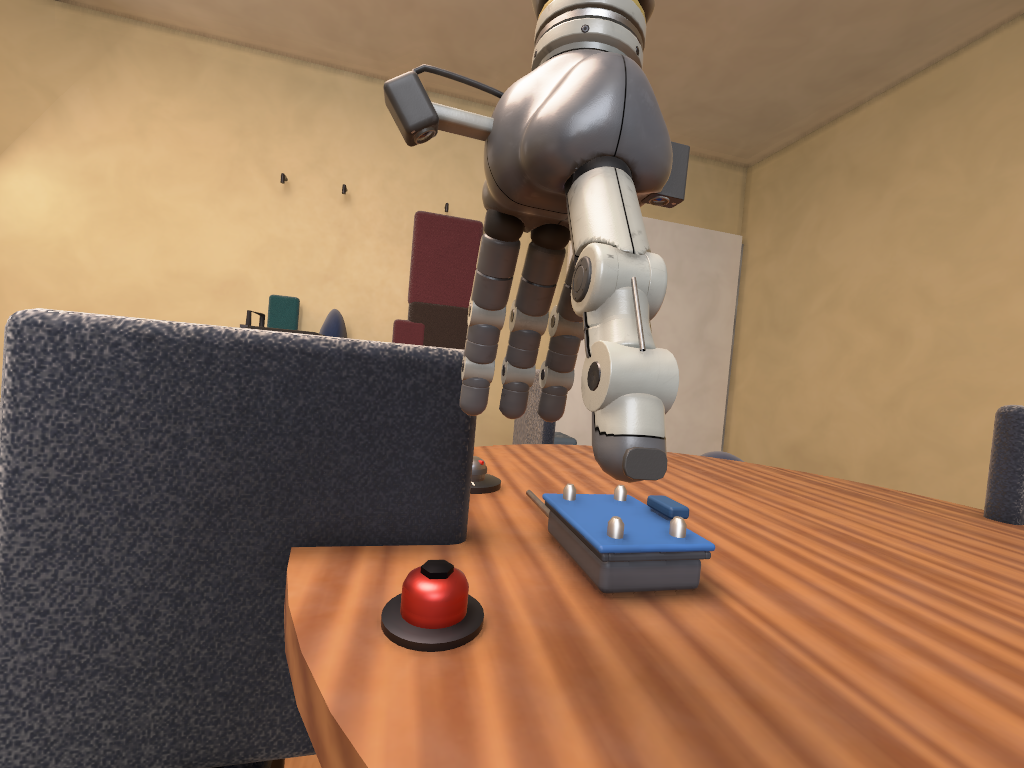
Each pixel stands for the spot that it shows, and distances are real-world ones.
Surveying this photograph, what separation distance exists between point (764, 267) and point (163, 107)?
4.243m

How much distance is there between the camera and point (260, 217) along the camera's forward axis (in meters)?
2.801

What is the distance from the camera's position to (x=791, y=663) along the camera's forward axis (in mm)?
329

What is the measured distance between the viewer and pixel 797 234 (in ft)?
10.352

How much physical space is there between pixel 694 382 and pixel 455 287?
2.069m

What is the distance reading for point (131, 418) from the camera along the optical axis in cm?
41.2

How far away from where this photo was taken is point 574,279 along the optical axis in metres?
0.175

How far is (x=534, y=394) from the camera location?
1.742 m

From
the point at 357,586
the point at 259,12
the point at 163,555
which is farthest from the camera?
the point at 259,12

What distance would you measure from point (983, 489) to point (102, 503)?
3.111 metres

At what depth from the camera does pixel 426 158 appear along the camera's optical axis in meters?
3.037

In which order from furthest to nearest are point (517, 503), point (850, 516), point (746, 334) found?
point (746, 334), point (850, 516), point (517, 503)

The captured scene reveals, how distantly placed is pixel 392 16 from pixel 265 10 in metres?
0.722

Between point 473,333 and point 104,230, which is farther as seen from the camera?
point 104,230

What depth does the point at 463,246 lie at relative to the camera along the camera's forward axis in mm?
3010

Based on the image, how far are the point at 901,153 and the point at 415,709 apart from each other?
3575 millimetres

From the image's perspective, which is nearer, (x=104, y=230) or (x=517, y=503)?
(x=517, y=503)

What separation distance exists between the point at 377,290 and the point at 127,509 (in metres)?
2.751

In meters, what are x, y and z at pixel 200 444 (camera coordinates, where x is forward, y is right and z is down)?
(0.427, -0.305, 0.059)

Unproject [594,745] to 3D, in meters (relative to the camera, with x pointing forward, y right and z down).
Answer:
(0.240, 0.045, 0.199)

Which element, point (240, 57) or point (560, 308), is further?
point (240, 57)

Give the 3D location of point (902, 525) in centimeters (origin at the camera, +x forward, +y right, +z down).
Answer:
(73.6, 66.0, 23.9)

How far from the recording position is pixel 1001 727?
0.281 metres
